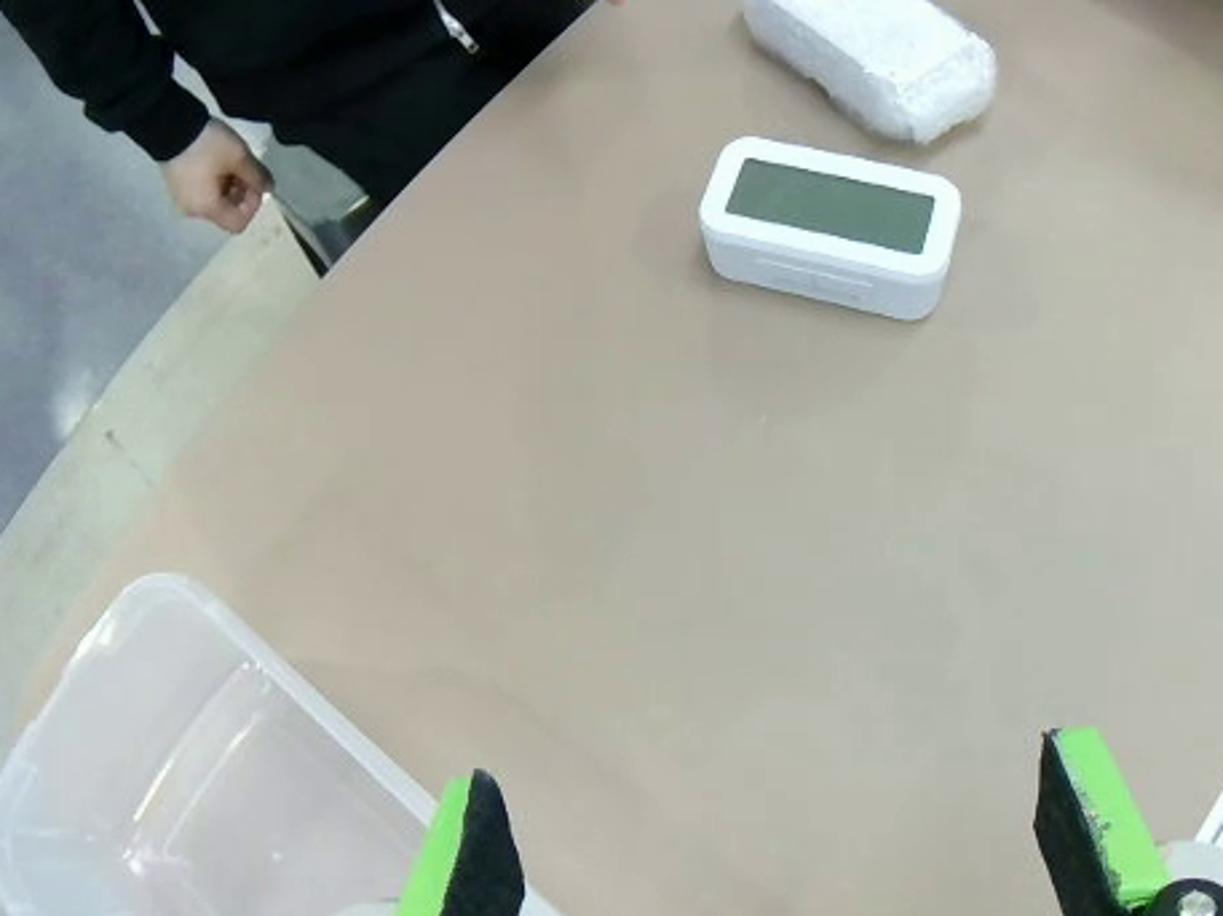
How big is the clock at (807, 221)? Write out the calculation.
True size ≈ 13.6 cm
Endpoints: (704, 199), (952, 253)
Size in pixels = √((952 − 704)² + (253 − 199)²) = 254 px
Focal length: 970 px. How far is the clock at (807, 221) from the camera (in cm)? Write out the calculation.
Distance = focal length × true size / size in pixels = 970 × 13.6 / 254 = 51.9 cm
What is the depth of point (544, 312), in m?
0.547
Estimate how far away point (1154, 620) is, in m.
0.462
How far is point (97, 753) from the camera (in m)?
0.421
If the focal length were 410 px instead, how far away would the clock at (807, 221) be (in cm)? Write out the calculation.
Distance = focal length × true size / size in pixels = 410 × 13.6 / 254 = 22.0 cm
